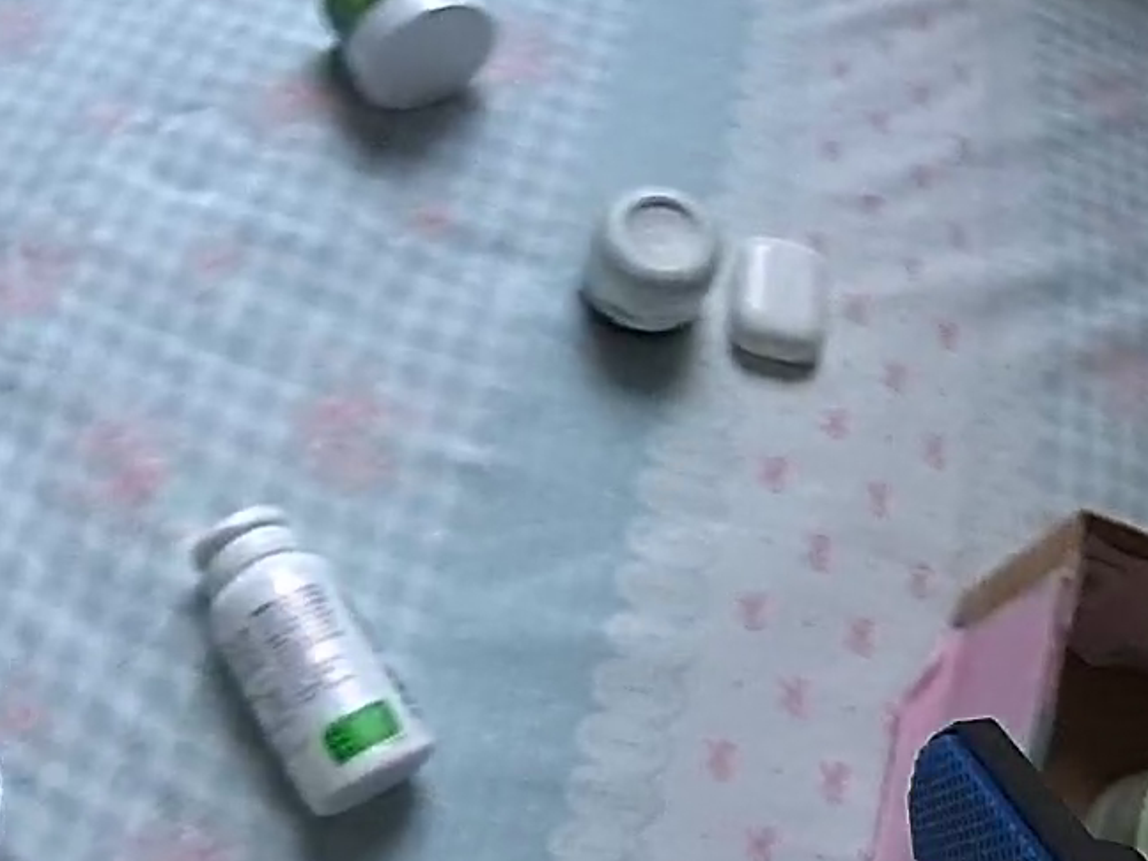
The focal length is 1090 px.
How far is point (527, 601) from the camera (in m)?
0.415
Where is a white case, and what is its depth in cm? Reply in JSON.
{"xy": [775, 298], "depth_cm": 46.4}
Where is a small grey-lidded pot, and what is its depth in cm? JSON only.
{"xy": [651, 254], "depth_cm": 43.4}
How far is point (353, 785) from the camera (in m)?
0.340
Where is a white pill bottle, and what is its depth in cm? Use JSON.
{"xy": [307, 661], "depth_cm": 35.4}
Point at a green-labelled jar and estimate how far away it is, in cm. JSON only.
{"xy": [404, 20], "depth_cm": 45.7}
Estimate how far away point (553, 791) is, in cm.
38.4
